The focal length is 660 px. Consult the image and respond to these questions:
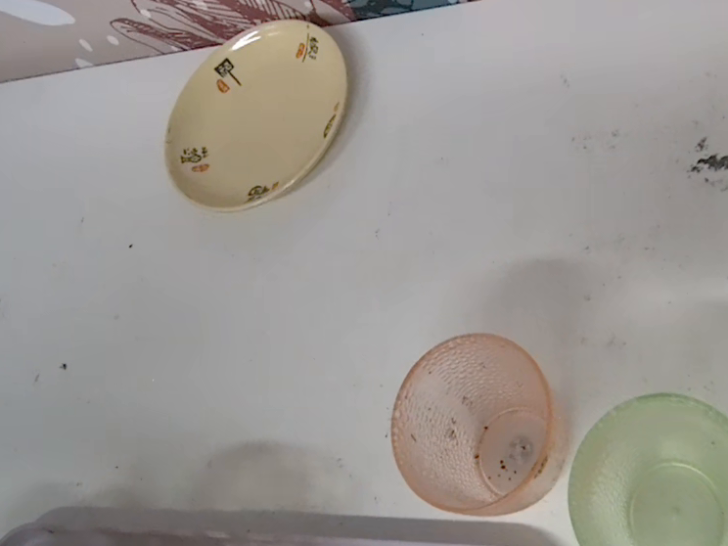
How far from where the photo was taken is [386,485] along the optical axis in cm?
36.7

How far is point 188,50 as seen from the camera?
0.637m

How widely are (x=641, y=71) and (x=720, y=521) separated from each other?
255mm

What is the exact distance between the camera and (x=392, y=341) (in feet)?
1.320

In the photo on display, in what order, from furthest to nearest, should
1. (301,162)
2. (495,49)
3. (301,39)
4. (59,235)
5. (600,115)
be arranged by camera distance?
1. (59,235)
2. (301,39)
3. (301,162)
4. (495,49)
5. (600,115)

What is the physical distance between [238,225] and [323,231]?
0.073m

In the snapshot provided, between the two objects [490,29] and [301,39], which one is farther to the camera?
[301,39]

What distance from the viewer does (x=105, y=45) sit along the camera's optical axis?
65.9 centimetres

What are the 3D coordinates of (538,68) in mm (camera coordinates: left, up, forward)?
(-118, 125, 431)

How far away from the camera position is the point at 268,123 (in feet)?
1.720

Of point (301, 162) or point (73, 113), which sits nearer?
point (301, 162)

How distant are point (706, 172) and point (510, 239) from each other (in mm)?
119

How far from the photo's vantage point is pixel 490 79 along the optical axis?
0.446 metres

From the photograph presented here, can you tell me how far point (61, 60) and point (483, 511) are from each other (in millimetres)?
597

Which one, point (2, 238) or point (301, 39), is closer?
point (301, 39)

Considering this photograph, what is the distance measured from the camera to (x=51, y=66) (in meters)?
0.704

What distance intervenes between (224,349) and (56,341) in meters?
0.153

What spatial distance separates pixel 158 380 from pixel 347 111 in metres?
0.217

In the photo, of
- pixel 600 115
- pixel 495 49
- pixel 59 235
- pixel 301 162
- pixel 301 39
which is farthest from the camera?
pixel 59 235

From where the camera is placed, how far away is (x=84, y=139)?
2.053ft

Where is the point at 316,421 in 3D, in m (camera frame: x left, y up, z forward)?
(0.024, -0.084, 0.407)

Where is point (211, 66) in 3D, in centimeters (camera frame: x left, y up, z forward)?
(10.8, 14.6, 56.1)

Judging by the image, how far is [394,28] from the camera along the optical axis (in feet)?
1.664
